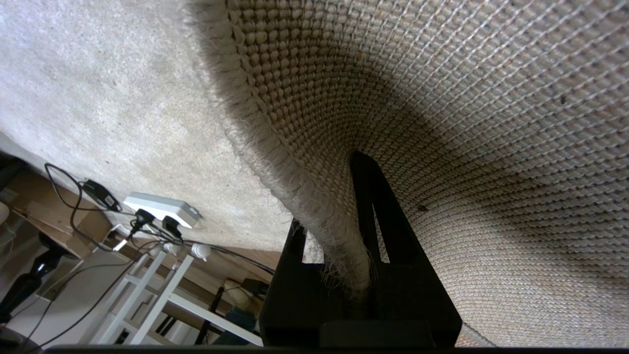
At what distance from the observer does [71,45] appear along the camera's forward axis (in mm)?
301

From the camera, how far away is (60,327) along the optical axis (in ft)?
4.59

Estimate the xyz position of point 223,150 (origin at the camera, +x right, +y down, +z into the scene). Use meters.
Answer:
(-0.099, -0.037, 0.364)

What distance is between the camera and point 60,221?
3.240ft

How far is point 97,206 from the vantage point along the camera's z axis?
106.0cm

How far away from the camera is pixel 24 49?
346 mm

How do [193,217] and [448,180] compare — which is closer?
[448,180]

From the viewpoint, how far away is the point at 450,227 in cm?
18.1

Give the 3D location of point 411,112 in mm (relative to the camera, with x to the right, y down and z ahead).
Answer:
(43, -30, 136)

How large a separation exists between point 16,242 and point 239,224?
53.86 inches

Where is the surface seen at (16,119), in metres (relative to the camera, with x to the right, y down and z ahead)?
(-0.544, -0.119, 0.589)

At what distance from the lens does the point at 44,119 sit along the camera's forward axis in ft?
1.73

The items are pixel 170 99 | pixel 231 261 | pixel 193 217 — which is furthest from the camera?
pixel 231 261

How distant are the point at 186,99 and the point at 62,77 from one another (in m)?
0.19

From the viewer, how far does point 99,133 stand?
47.6 centimetres

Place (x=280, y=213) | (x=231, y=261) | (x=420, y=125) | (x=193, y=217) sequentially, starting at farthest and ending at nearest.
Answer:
(x=231, y=261), (x=193, y=217), (x=280, y=213), (x=420, y=125)

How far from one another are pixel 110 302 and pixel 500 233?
53.53 inches

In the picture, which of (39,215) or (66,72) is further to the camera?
(39,215)

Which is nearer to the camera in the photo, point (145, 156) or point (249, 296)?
point (145, 156)

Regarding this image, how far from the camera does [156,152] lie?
447 mm

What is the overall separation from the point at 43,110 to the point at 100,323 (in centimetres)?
96.6

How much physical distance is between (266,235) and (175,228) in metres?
0.20

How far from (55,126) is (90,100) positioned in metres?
0.21
